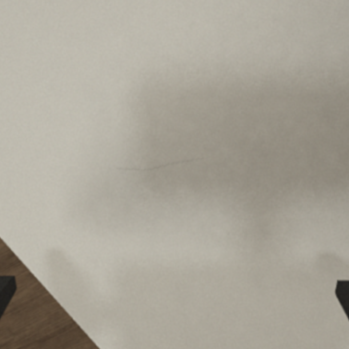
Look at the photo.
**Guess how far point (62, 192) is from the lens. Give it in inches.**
Roughly 5.3 in.

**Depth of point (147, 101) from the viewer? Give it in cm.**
The camera is 12.3 cm from point (147, 101).

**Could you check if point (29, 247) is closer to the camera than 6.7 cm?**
no

